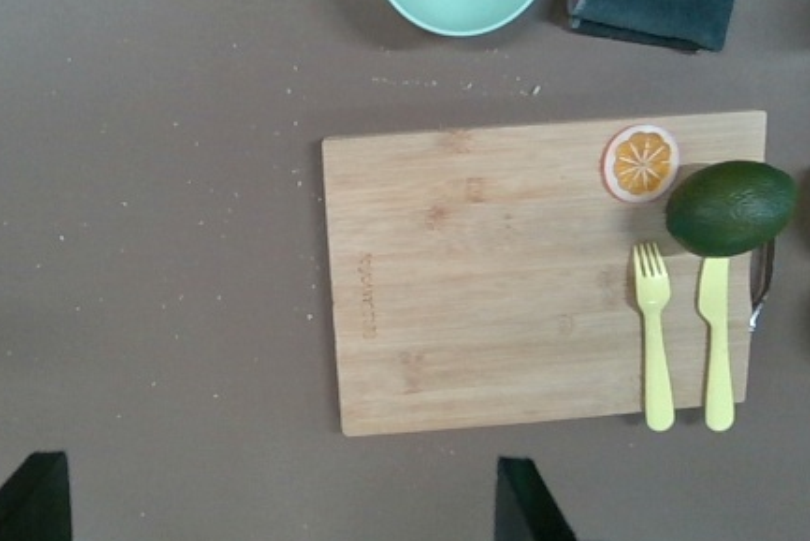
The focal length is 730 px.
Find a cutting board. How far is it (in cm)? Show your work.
Position in the image: (479, 244)
Edges: (543, 127), (562, 418)
Size in the image = sqrt((562 - 543)^2 + (418 - 127)^2) = 292 px
True size: about 23.3 cm
Depth = focal length * true size / size in the image = 730 * 23.3 / 292 = 58.2 cm
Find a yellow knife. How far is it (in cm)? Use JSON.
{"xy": [713, 274], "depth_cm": 54.8}
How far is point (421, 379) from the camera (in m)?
0.56
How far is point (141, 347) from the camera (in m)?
0.56
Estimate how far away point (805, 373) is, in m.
0.59
